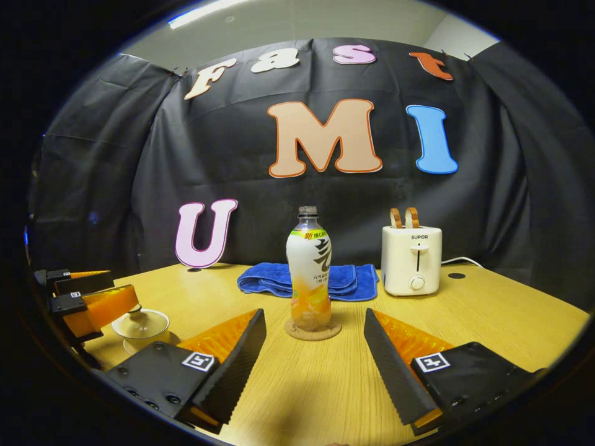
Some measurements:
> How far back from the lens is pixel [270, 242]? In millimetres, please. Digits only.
723
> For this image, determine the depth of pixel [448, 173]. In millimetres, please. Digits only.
515
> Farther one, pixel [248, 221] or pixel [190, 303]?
pixel [248, 221]
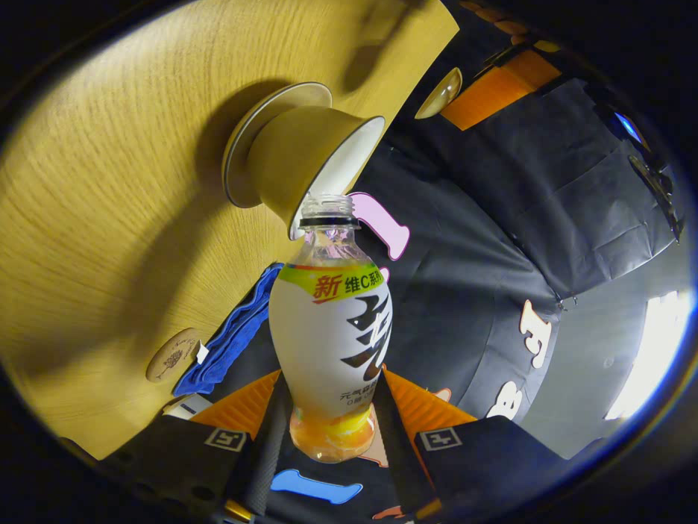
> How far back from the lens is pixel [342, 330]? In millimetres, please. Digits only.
92
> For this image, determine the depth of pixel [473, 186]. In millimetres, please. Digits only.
775
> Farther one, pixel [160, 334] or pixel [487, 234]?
pixel [487, 234]
